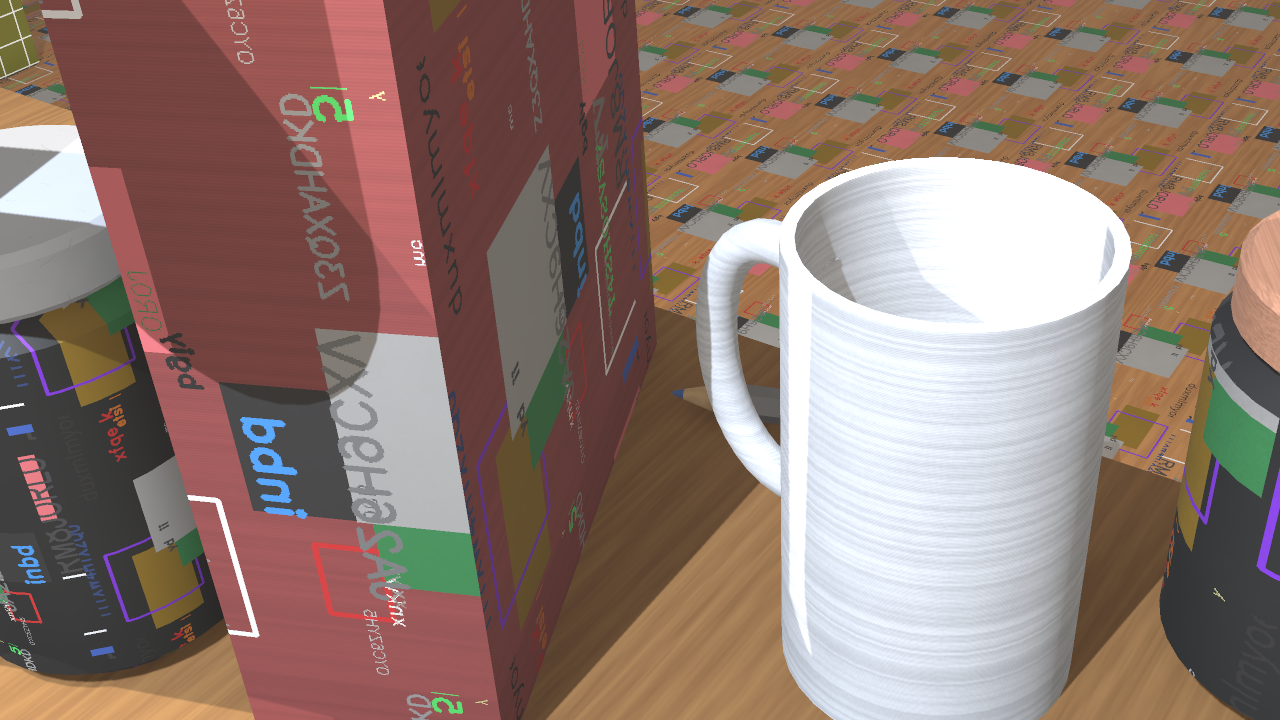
The mug near (928,427) has a depth from the camera of 27.6 centimetres.
Weighing point (543,453) against point (919,140) for camera distance, the nearer is point (543,453).
Relative to the camera, point (1009,25) sits at a depth of 222.9 centimetres.
Of the two, point (243,210) and point (950,1), the one nearest the camera is point (243,210).
The distance between the lens and point (306,150) is 24.9 centimetres.
The scene depth at point (602,434) is 39.6 centimetres.
